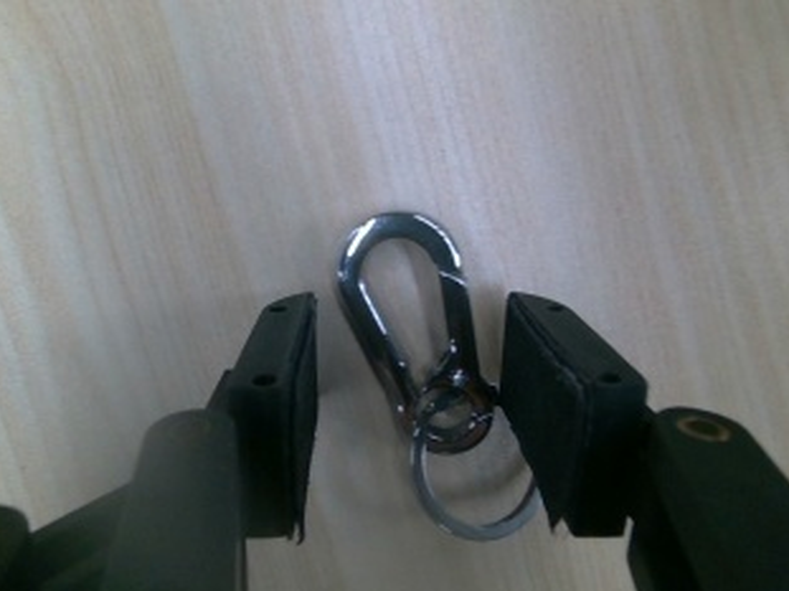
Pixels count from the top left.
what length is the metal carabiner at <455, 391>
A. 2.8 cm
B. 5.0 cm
B.
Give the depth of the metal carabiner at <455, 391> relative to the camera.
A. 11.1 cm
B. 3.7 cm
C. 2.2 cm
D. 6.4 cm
A.
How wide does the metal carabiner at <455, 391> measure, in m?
0.022 m.
